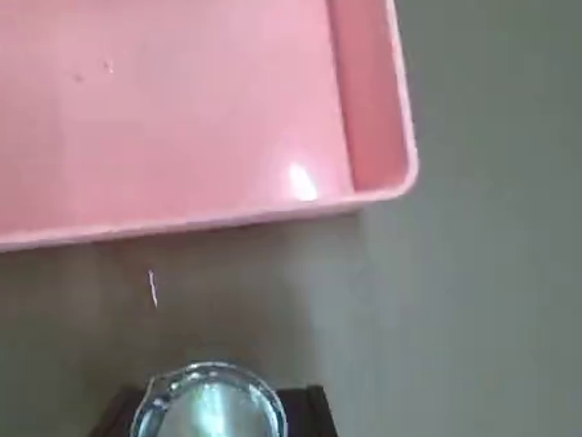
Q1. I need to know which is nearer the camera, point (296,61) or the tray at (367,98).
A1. The tray at (367,98).

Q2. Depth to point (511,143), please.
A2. Approx. 13.4 inches.

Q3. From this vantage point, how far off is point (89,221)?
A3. Approx. 12.5 inches.

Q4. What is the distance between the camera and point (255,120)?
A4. Approx. 13.0 inches.

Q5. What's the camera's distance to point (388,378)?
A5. Approx. 12.4 inches.

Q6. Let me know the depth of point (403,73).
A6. Approx. 9.2 inches.

